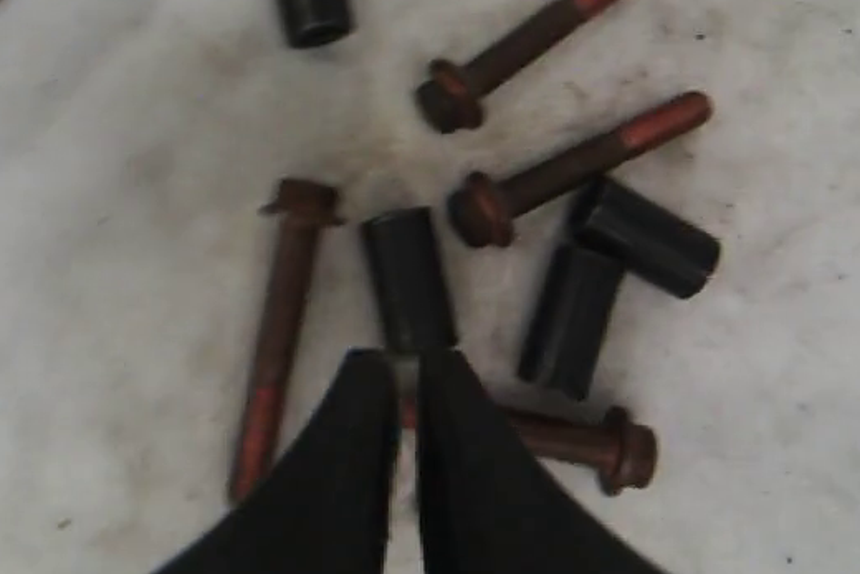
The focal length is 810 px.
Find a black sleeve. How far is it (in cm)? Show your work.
Location: (409, 282)
Edges: (373, 289), (445, 274)
Size in the image = √((445 - 373)² + (289 - 274)²) = 74 px
Physical size ≈ 1.7 cm
Distance = focal length × physical size / size in the image = 810 × 1.7 / 74 = 18.6 cm
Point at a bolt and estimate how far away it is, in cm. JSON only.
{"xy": [283, 330], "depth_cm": 18.6}
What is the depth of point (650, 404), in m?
0.206
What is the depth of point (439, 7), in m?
0.212
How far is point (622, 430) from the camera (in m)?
0.193
